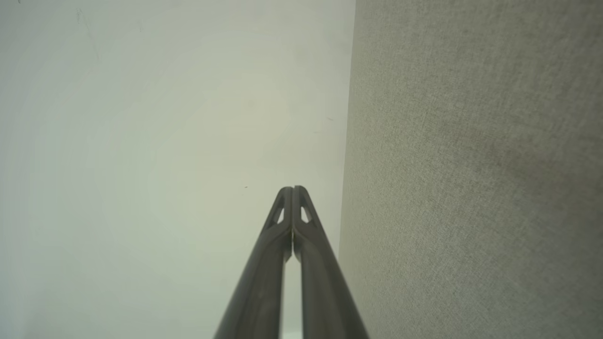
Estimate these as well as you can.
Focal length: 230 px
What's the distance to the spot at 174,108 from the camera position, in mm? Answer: Looks like 404 millimetres.
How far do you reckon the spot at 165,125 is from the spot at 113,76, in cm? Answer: Just about 11.4 centimetres.
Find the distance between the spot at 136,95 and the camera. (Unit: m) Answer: It's about 0.392 metres away.
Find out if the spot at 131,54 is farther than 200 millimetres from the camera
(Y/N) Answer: Y.
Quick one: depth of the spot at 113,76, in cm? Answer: 38.5 centimetres, roughly.
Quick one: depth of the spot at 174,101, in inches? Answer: It's roughly 15.8 inches from the lens.
